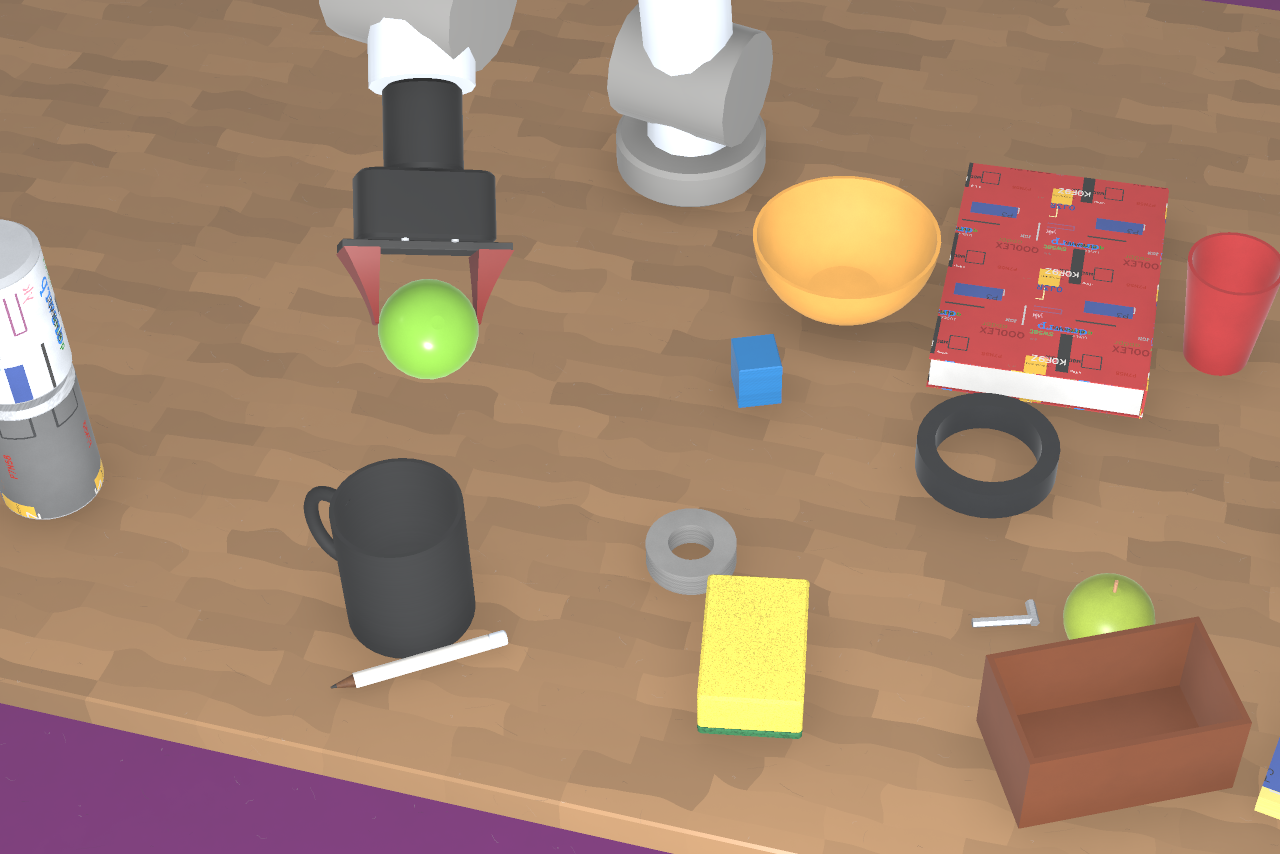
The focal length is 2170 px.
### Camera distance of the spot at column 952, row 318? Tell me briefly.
It's 5.4 ft away.

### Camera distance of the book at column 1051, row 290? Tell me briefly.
It's 5.4 ft away.

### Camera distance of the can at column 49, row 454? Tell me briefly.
It's 5.0 ft away.

